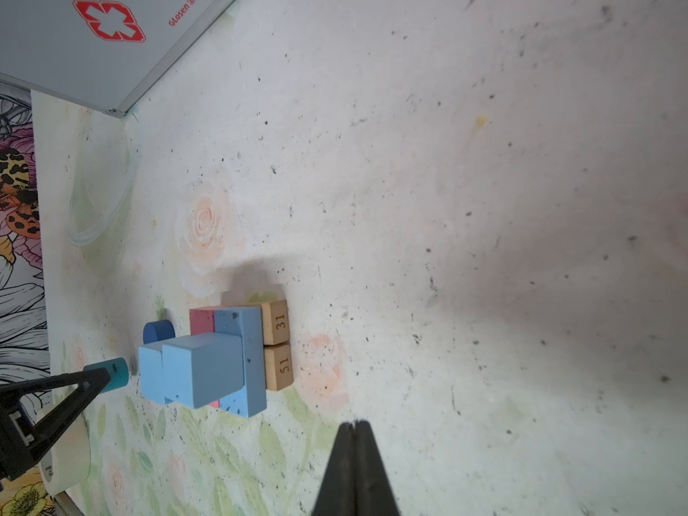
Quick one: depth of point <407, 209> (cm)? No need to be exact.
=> 14 centimeters
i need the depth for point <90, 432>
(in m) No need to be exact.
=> 0.42 meters
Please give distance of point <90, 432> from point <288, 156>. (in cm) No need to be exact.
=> 50 centimeters
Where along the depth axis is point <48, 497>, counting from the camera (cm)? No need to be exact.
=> 54 centimeters
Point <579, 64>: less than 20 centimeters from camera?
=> Yes
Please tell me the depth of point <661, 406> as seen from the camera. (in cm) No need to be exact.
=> 9 centimeters
